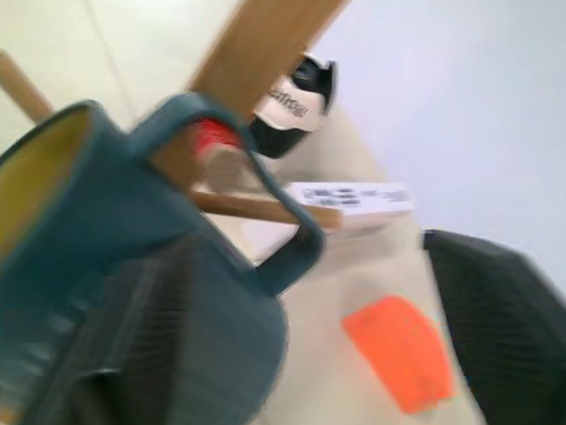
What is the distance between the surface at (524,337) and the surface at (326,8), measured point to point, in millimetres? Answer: 95 millimetres
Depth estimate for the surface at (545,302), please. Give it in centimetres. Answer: 6.7 centimetres
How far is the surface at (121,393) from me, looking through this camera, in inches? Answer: 2.3 inches
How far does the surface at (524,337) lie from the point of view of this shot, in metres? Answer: 0.066 metres
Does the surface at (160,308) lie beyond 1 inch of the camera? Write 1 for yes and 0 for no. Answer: 1
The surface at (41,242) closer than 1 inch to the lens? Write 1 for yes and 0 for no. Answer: 0
